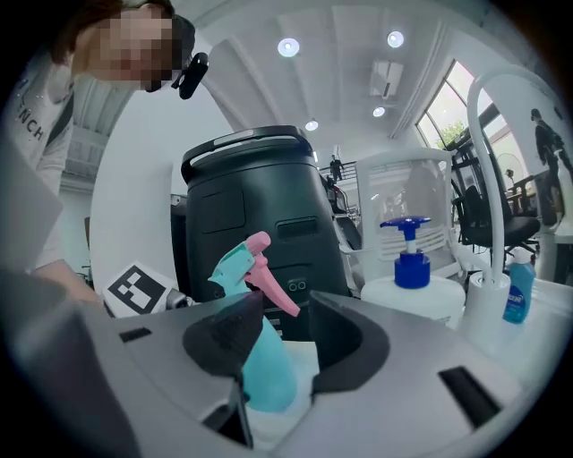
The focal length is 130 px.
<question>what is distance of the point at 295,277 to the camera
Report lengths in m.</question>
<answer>Approximately 0.36 meters</answer>
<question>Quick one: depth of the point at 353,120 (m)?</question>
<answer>Approximately 4.60 meters</answer>
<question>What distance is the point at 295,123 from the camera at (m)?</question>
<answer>Approximately 5.05 meters</answer>
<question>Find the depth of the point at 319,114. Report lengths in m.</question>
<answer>Approximately 4.52 meters</answer>
